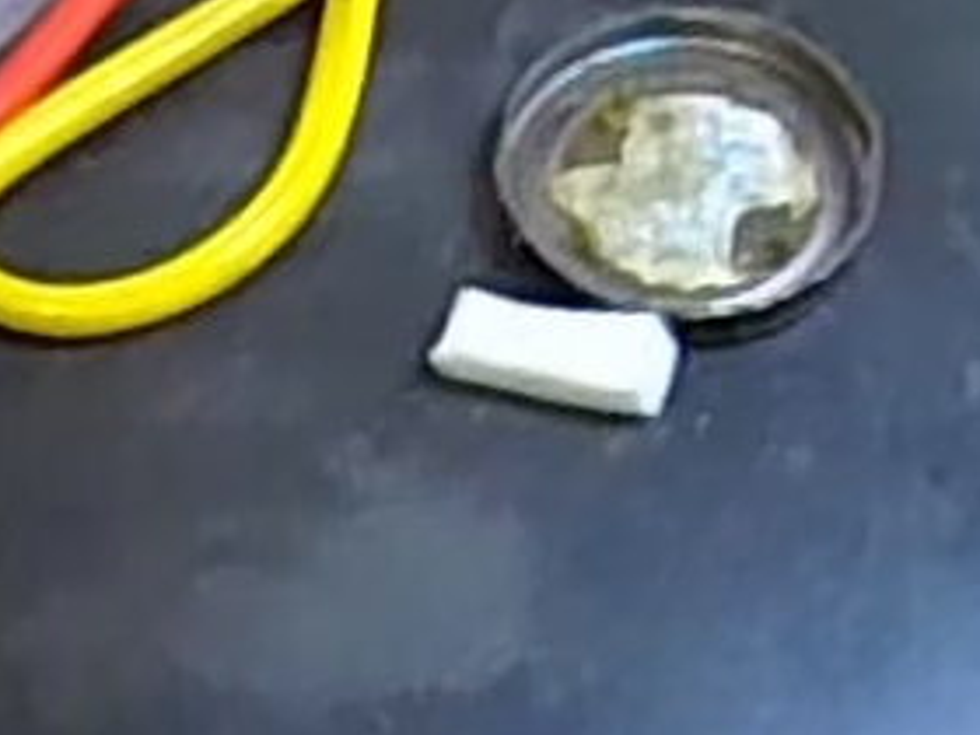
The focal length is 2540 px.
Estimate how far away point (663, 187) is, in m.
0.438
